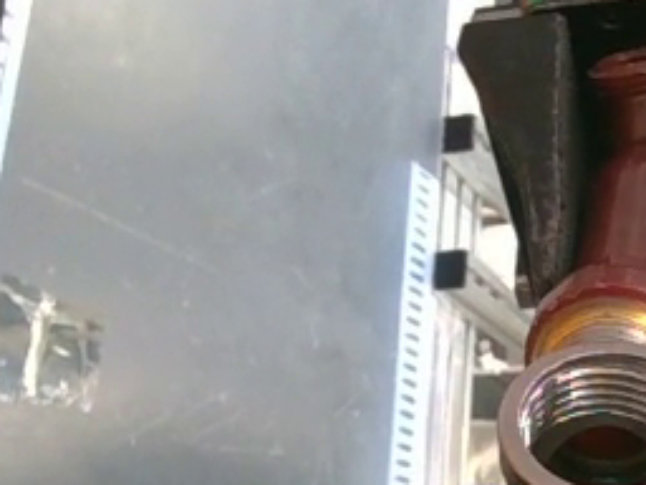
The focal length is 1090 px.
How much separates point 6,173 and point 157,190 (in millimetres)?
89

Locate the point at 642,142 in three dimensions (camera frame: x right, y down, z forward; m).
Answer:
(0.060, -0.019, 0.203)

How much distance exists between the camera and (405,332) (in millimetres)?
753

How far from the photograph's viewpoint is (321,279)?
0.670 metres

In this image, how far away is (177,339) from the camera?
1.811ft

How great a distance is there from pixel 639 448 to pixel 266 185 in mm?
511

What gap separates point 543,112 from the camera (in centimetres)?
20.2

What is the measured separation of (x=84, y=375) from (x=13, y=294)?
0.048m

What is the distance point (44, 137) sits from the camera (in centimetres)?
49.6

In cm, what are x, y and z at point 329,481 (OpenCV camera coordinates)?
(0.5, 14.1, 65.2)

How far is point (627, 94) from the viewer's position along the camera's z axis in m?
0.213

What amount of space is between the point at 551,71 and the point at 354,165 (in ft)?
1.671

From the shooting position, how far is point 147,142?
1.808 feet

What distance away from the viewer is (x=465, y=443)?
82.3 cm

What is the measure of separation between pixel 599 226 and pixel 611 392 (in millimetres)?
62

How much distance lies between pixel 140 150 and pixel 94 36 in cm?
5.2

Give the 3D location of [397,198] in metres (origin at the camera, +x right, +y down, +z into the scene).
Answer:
(0.053, -0.030, 0.765)

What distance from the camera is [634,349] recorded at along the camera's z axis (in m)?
0.127
